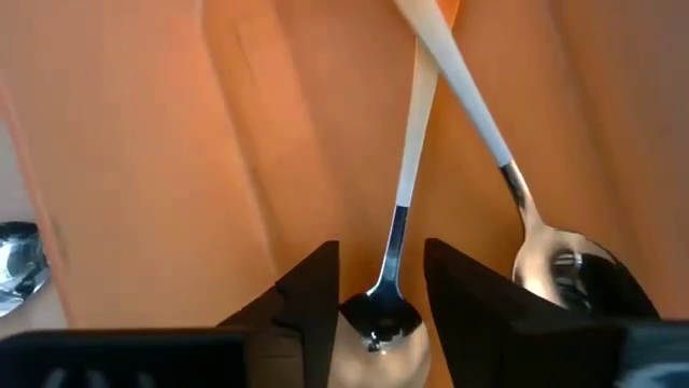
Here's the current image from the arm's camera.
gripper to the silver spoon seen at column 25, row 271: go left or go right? Left, no doubt.
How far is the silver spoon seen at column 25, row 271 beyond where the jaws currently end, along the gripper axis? That'd be 1.7 centimetres.
